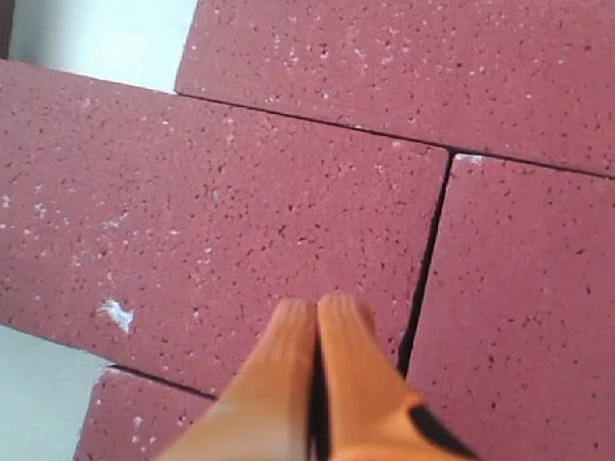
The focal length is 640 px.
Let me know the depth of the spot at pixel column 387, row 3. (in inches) 10.5in
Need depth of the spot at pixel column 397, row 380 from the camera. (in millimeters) 89mm
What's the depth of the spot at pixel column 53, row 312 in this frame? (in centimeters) 29.6cm
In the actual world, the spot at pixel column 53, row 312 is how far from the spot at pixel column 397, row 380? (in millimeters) 242mm
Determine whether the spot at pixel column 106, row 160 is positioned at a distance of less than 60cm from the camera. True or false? True
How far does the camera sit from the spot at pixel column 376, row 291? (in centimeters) 25.7cm
